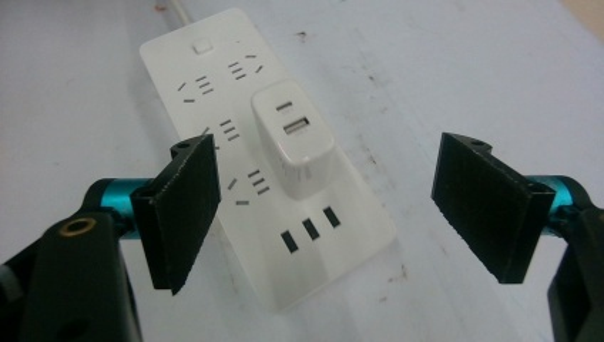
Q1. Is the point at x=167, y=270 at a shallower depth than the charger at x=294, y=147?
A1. Yep.

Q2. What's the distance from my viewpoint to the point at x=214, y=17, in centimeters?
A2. About 24.2 centimeters.

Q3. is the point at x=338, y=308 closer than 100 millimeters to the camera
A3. Nope.

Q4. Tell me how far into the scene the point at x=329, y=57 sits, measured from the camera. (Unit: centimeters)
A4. About 26.5 centimeters.

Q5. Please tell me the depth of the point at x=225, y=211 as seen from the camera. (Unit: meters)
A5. About 0.180 meters.

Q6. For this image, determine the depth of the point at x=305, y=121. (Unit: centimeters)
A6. About 14.7 centimeters.

